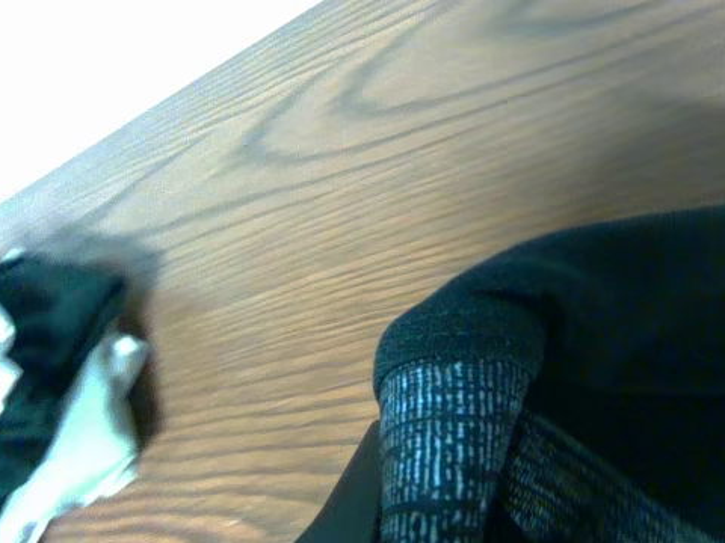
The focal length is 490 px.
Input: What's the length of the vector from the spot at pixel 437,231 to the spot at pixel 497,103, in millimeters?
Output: Close to 79 mm.
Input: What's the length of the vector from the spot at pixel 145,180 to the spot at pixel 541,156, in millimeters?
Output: Close to 326 mm.
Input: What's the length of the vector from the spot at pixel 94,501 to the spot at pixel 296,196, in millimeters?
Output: Close to 253 mm.
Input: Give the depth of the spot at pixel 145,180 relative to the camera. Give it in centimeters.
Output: The spot at pixel 145,180 sits about 42.5 cm away.
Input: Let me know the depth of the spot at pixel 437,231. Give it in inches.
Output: Maybe 10.4 in.
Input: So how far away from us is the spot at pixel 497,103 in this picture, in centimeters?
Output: The depth is 26.5 cm.
